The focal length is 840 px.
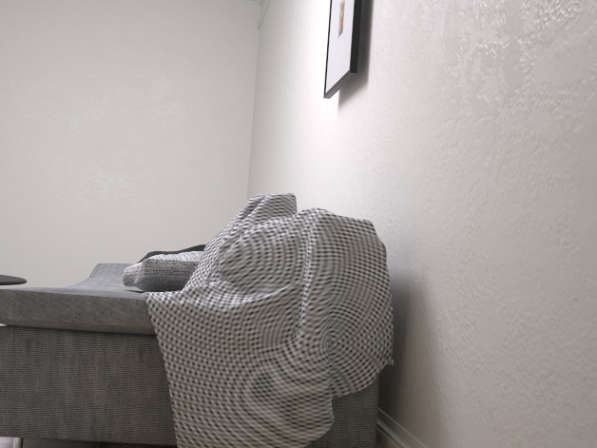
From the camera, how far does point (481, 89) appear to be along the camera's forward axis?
196cm

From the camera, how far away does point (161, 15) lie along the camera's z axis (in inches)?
334

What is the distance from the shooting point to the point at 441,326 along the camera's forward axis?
2.12m

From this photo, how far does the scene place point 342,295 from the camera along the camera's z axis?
234cm

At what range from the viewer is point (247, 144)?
8571 mm

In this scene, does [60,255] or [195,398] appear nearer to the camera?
[195,398]

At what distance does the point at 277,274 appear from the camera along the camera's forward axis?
2.35 metres

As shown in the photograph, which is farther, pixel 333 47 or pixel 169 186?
pixel 169 186

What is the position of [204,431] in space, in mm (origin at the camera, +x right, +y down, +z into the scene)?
(-244, 540, 2194)

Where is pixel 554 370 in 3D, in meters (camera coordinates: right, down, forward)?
(0.44, 0.25, 1.49)

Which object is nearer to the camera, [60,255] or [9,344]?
[9,344]

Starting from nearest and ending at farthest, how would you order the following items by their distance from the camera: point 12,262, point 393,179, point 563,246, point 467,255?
point 563,246 → point 467,255 → point 393,179 → point 12,262

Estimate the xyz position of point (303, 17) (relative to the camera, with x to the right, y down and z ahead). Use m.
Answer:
(0.03, -1.28, 5.19)

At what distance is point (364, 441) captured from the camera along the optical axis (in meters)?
2.35

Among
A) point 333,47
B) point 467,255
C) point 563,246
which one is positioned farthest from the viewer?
point 333,47

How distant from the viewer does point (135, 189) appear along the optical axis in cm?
840

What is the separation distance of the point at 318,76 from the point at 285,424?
8.47 ft

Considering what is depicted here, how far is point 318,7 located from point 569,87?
3.24 metres

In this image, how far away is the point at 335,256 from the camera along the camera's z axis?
2334 millimetres

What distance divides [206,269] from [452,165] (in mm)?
944

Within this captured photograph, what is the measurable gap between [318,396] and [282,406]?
0.10 metres

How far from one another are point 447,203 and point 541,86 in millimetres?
564

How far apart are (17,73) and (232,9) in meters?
2.26
